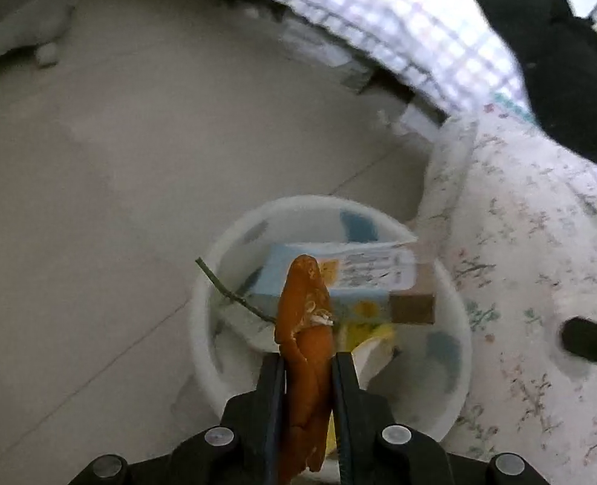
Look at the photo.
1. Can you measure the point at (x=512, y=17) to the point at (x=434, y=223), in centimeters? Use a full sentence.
distance from the point at (x=512, y=17) to the point at (x=434, y=223) is roughly 38.9 cm
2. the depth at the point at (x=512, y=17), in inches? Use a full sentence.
In camera coordinates, the point at (x=512, y=17) has a depth of 17.1 in.
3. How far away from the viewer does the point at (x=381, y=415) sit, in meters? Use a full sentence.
In this image, the depth of the point at (x=381, y=415) is roughly 0.083 m.
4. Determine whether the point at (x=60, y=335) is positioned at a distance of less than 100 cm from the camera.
yes
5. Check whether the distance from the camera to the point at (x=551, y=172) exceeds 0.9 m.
no
